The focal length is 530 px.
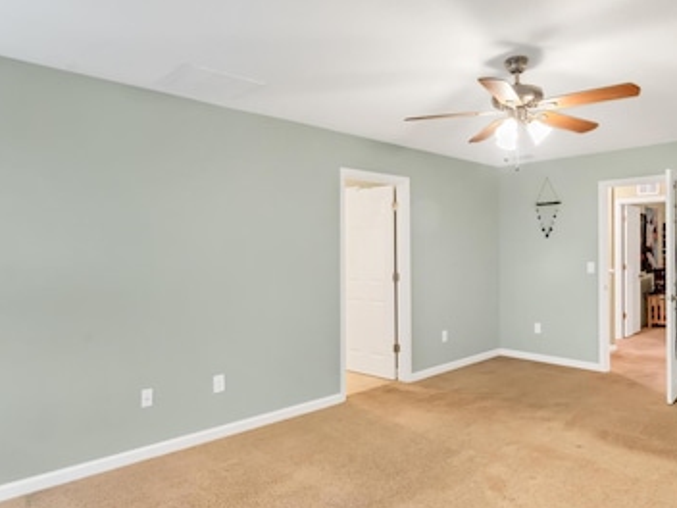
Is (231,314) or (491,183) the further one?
(491,183)

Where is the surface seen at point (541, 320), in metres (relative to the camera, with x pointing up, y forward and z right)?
(-0.79, 6.07, 2.45)

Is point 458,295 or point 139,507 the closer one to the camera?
point 139,507

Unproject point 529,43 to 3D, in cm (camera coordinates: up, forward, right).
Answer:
(112, 268, 102)

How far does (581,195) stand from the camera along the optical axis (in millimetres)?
5671

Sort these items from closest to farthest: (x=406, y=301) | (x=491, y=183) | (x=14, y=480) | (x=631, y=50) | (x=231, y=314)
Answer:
(x=631, y=50) → (x=14, y=480) → (x=231, y=314) → (x=406, y=301) → (x=491, y=183)

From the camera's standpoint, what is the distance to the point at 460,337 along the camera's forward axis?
5.98 meters

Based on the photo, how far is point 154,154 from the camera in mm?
3745

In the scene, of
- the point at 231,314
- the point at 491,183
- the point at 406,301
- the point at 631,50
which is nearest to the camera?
the point at 631,50

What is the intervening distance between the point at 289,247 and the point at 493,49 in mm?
2337

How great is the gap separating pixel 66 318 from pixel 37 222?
60 centimetres

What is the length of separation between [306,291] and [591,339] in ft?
10.9

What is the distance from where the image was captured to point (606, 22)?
240cm

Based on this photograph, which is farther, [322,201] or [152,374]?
[322,201]

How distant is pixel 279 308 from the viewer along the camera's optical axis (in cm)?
439

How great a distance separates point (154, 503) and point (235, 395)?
1.14 m

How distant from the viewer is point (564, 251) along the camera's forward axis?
5.84m

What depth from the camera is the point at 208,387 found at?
3.98 metres

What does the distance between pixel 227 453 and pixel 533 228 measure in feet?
14.1

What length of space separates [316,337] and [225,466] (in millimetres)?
1402

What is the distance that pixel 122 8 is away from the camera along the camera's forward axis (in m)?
2.54

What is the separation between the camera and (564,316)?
19.2ft

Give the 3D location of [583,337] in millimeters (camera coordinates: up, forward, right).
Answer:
(-945, 5683, 2787)
